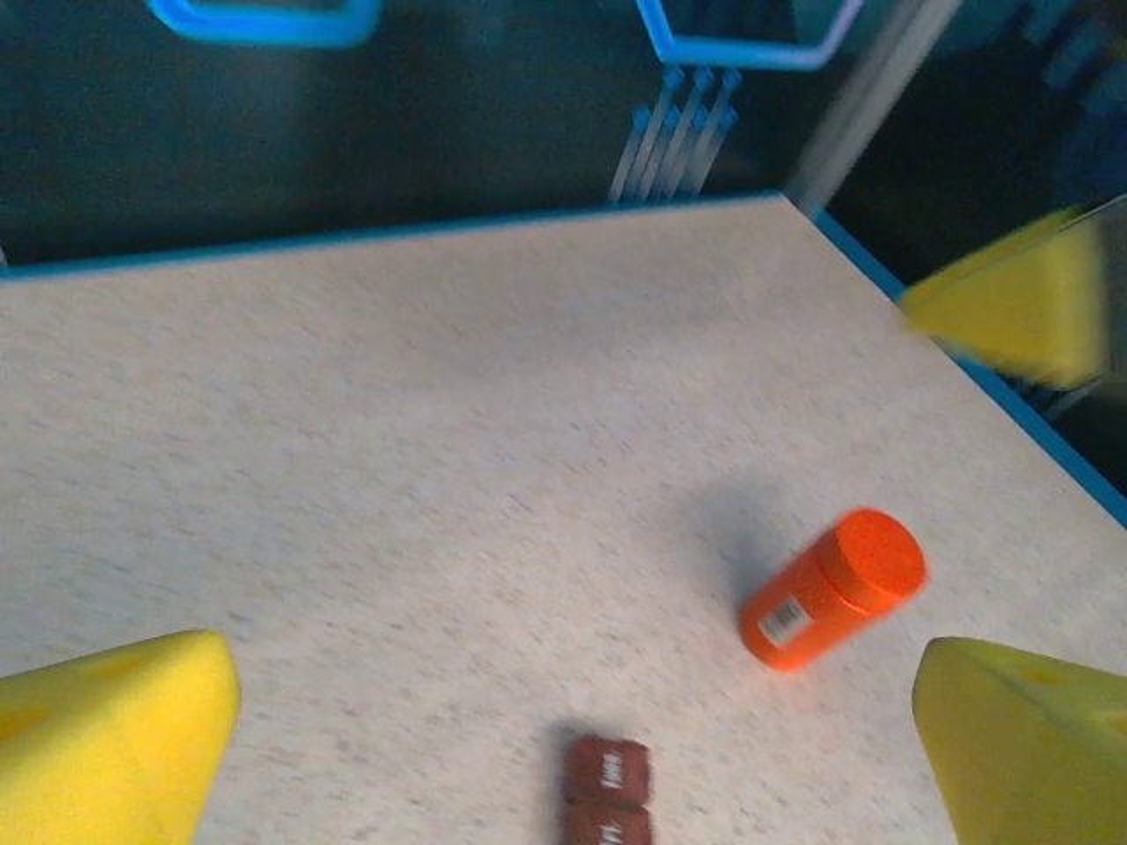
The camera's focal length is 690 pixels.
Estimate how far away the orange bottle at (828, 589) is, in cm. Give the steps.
Physical span ~ 4.7 cm
Edges: (801, 555), (860, 629)
Span in the image = sqrt((860 - 801)**2 + (629 - 555)**2) = 95 px
Depth = focal length * physical span / span in the image = 690 * 4.7 / 95 = 34.1 cm
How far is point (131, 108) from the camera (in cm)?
41.6
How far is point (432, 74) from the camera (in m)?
0.498
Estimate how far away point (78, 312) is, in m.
0.429
